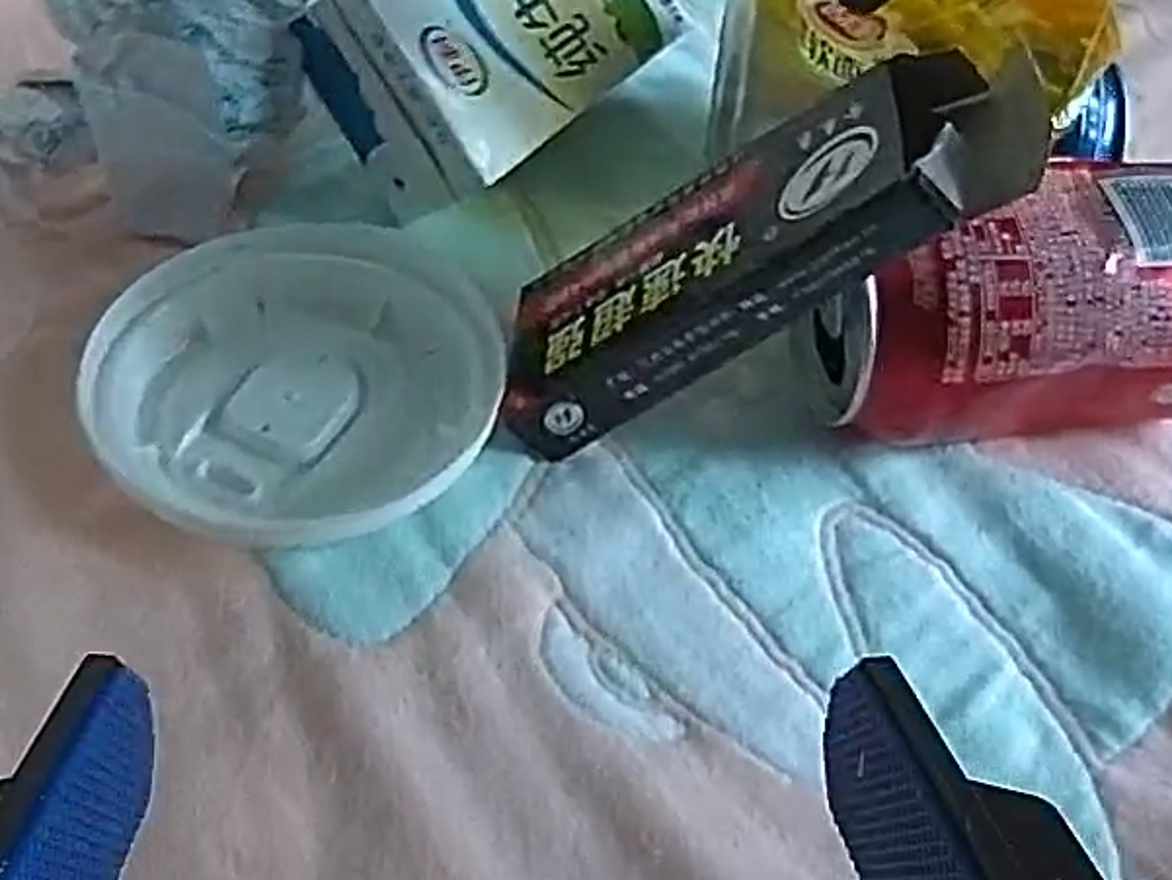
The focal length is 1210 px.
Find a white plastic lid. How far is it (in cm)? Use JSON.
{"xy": [283, 393], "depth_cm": 27.7}
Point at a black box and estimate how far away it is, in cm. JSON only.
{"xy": [732, 266], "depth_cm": 22.9}
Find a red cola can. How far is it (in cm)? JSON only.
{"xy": [1065, 309], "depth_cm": 23.1}
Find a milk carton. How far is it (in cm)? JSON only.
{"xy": [500, 34], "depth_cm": 30.6}
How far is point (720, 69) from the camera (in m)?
0.307
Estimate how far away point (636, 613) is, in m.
0.242
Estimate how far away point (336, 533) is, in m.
0.243
